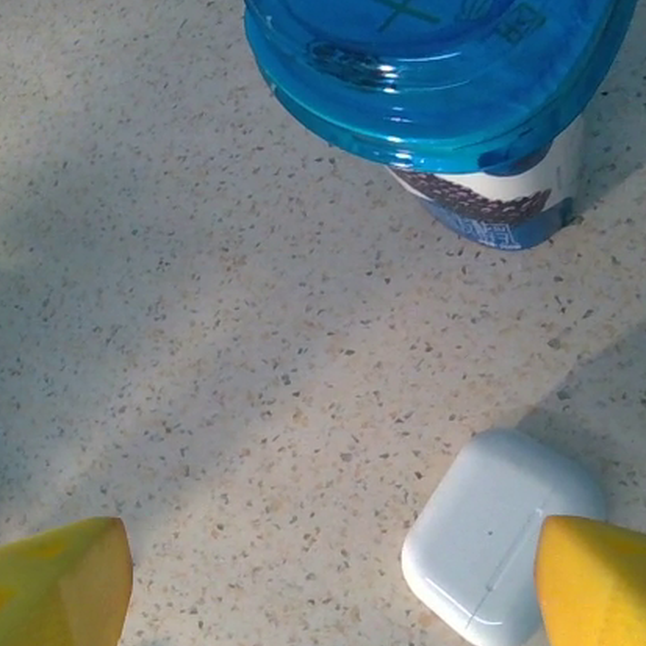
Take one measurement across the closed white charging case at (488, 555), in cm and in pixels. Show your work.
Actual size ≈ 5.9 cm
Endpoints: (447, 623), (554, 449)
Apparent size = √((554 − 447)² + (623 − 449)²) = 204 px
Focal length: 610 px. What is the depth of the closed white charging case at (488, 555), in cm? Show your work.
Distance from the camera = focal length × actual size / apparent size = 610 × 5.9 / 204 = 17.6 cm
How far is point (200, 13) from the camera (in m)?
0.335
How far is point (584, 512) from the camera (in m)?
0.168
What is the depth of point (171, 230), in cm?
29.5
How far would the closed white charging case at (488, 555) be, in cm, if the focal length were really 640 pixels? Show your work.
Distance from the camera = focal length × actual size / apparent size = 640 × 5.9 / 204 = 18.5 cm
